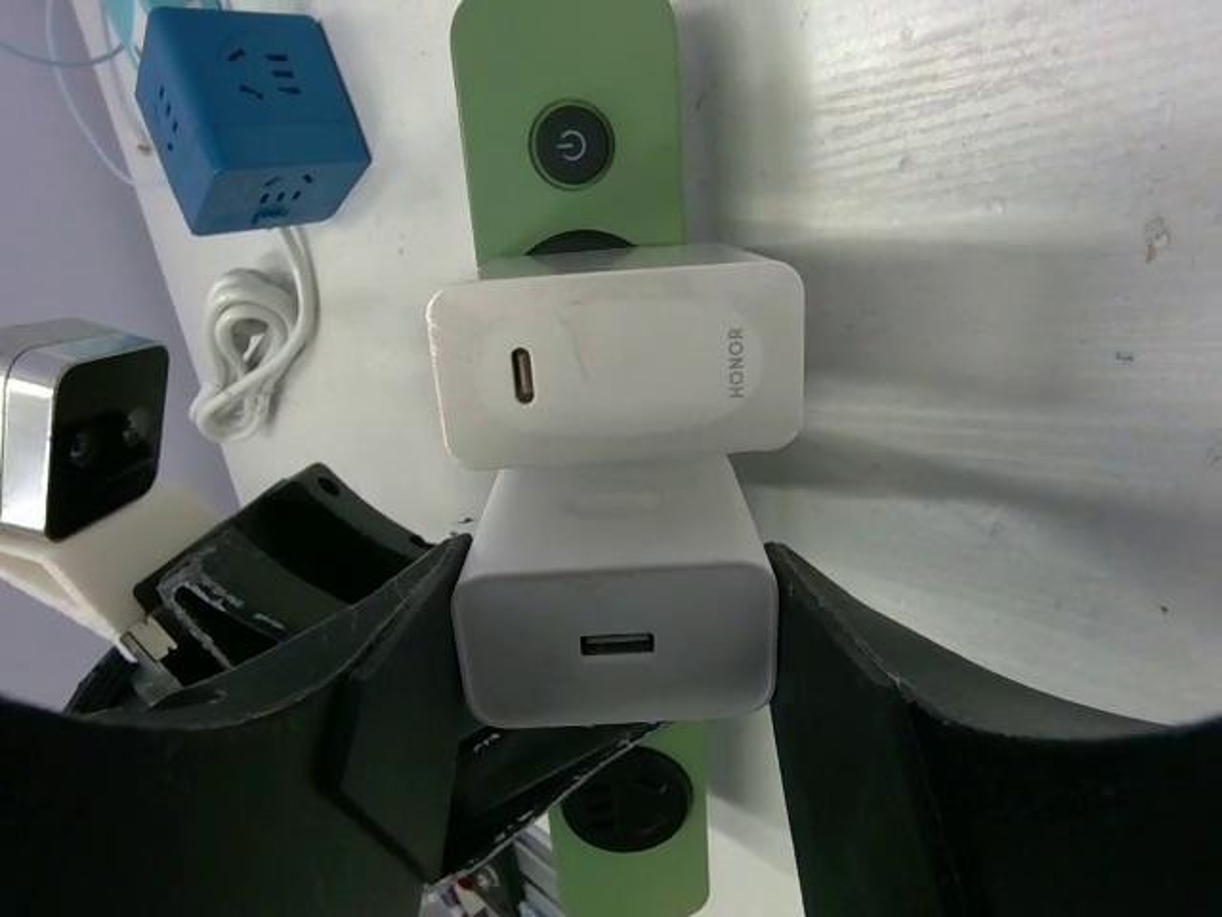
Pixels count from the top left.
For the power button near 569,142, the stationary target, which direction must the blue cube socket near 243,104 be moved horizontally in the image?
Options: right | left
right

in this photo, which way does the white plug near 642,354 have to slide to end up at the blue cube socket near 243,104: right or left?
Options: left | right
left

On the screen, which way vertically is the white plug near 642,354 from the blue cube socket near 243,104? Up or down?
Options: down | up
down

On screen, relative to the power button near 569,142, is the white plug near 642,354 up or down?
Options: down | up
down

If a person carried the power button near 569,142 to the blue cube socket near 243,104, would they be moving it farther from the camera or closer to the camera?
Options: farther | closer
farther

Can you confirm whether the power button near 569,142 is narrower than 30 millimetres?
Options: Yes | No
Yes

